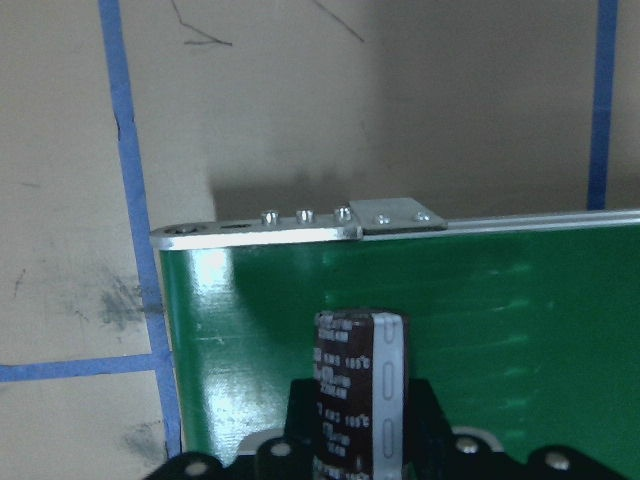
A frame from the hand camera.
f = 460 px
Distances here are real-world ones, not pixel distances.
pixel <574, 373> to pixel <589, 193> dist ... 10 centimetres
depth order pixel <240, 85> vs pixel <233, 409> - farther ... pixel <240, 85>
range to pixel <151, 270> ... 25 centimetres
camera range to pixel <574, 373> ... 20 centimetres
pixel <589, 193> vs pixel <167, 289> closest ... pixel <167, 289>
